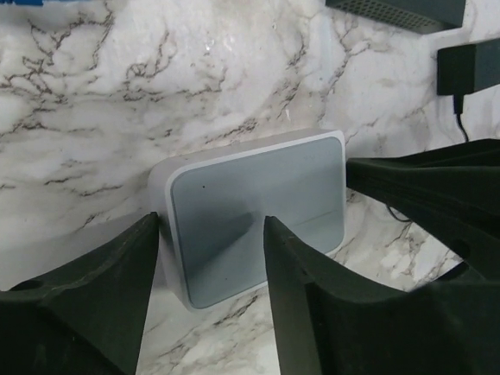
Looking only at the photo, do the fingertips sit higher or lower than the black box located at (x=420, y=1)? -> The fingertips are lower in the photo.
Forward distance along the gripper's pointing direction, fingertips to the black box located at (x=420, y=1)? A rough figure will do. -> About 0.12 meters.
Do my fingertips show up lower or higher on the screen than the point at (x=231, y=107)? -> In the image, the fingertips appear lower than the point at (x=231, y=107).
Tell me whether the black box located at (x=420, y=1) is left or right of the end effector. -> Right, I think.
